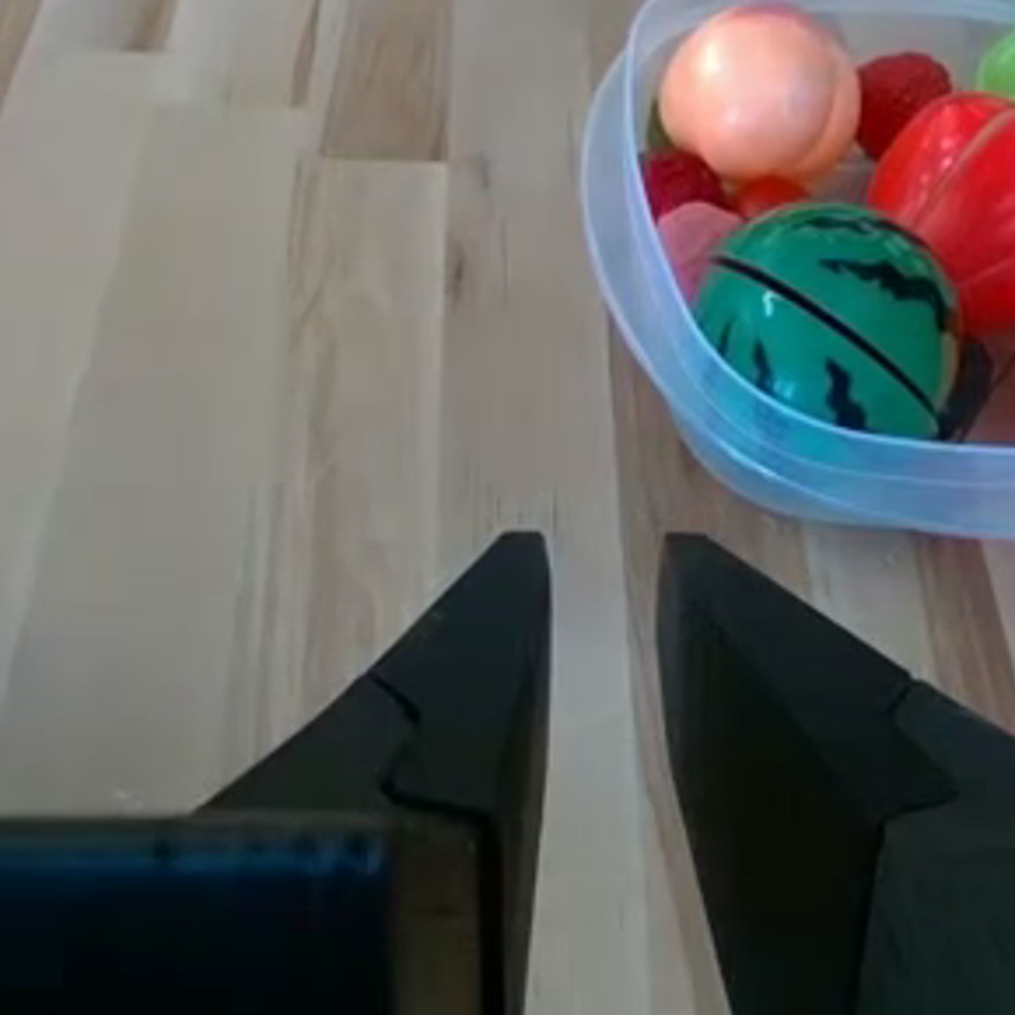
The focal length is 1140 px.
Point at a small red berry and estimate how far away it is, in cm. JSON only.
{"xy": [904, 82], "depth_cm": 31.4}
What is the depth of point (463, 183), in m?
0.329
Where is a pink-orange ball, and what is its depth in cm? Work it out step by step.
Location: (764, 85)
Edges: (697, 32), (830, 165)
Apparent size = √((830 - 697)² + (165 - 32)²) = 188 px
Actual size ≈ 4.9 cm
Depth = focal length × actual size / apparent size = 1140 × 4.9 / 188 = 29.7 cm
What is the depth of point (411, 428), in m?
0.282
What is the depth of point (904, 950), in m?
0.056
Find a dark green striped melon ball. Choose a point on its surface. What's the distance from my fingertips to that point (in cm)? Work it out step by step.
Where the fingertips would meet: at (625, 593), depth ≈ 11.0 cm
Dark green striped melon ball: at (827, 299), depth ≈ 24.0 cm
Forward = object depth - fingertip depth = 24.0 - 11.0 = 13.0 cm
Right of the fingertips ≈ 5.5 cm
Down from the fingertips ≈ -3.9 cm
Distance = √(forward² + right² + down²) = √(13.0² + 5.5² + (-3.9)²) = 14.6 cm
